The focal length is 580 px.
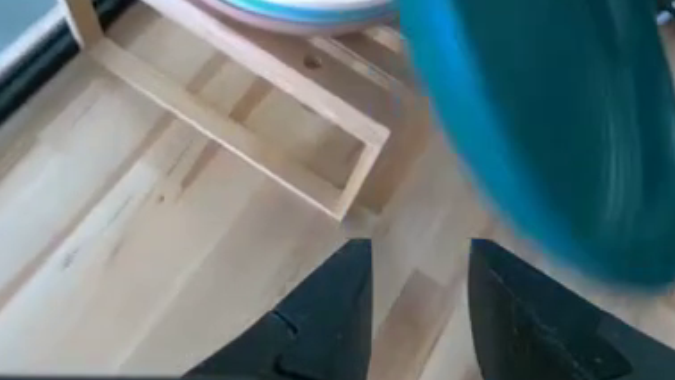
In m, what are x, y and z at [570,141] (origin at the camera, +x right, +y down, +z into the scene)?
(0.094, -0.019, 0.227)

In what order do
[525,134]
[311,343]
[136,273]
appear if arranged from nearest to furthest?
1. [311,343]
2. [525,134]
3. [136,273]

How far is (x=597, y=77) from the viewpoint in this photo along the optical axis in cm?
25.8

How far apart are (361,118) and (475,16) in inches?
4.49

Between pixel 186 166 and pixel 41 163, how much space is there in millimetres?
103

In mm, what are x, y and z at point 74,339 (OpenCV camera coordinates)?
(-176, 100, 403)

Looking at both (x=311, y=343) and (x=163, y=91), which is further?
(x=163, y=91)

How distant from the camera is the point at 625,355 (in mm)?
63

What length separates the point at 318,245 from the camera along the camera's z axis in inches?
17.70

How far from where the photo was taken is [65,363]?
398 millimetres

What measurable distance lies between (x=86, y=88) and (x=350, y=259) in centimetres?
43.2

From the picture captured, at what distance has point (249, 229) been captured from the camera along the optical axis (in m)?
0.447

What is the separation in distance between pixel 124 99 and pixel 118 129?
27 millimetres

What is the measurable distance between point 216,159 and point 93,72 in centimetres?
12.3

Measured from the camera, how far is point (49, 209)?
0.430m

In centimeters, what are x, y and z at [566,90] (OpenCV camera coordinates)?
(9.7, -4.2, 23.6)

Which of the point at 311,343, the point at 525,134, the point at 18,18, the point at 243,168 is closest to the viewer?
the point at 311,343

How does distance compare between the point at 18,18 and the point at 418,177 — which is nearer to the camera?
the point at 418,177

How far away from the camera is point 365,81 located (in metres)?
0.310

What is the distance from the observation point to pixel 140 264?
1.397 feet

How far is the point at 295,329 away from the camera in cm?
7.1

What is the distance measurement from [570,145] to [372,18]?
0.410 ft

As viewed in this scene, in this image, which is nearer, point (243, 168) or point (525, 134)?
point (525, 134)
